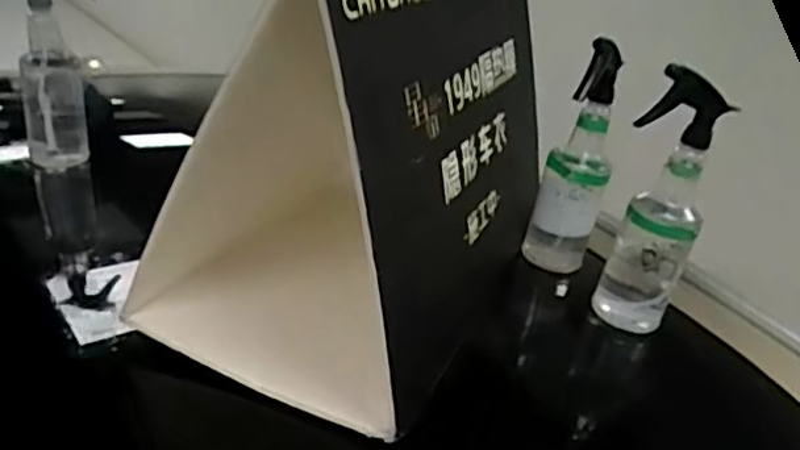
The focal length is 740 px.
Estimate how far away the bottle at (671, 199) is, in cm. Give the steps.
Edges: (698, 74), (620, 330)
Actual size ≈ 32.6 cm
Apparent size = √((698 - 620)² + (330 - 74)²) = 268 px
Depth = focal length · actual size / apparent size = 740 · 32.6 / 268 = 90.0 cm
